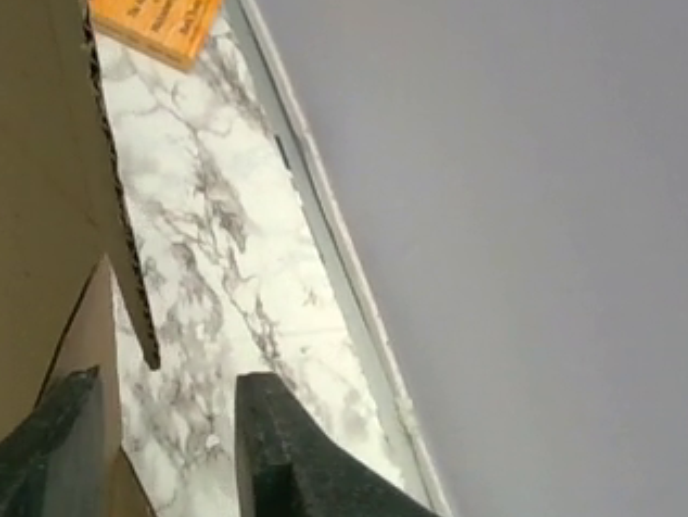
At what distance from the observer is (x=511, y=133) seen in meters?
0.614

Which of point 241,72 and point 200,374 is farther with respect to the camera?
point 241,72

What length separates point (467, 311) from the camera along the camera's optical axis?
2.147 ft

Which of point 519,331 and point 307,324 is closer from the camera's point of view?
point 519,331

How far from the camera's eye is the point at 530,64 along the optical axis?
0.598 m

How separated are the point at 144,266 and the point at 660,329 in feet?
1.164

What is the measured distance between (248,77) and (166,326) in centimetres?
30.1

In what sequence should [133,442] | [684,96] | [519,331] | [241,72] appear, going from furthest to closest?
1. [241,72]
2. [519,331]
3. [133,442]
4. [684,96]

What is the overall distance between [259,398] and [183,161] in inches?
24.18

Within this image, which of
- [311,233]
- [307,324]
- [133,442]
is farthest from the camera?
[311,233]

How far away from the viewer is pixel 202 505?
21.99 inches

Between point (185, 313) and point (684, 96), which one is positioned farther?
point (185, 313)

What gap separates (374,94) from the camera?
73.9 centimetres

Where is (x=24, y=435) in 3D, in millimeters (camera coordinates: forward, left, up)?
(105, 41, -23)

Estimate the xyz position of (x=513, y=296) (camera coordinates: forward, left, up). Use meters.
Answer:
(0.616, -0.114, -0.027)

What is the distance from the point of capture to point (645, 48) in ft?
1.730

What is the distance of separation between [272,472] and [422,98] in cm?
61.5

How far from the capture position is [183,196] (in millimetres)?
698

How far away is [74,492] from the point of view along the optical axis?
4.04 inches

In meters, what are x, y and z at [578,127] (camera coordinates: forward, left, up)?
(0.568, -0.144, 0.082)

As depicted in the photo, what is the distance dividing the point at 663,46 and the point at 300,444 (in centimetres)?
47.3

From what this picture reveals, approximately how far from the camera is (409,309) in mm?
708

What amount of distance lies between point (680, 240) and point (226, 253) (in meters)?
0.331
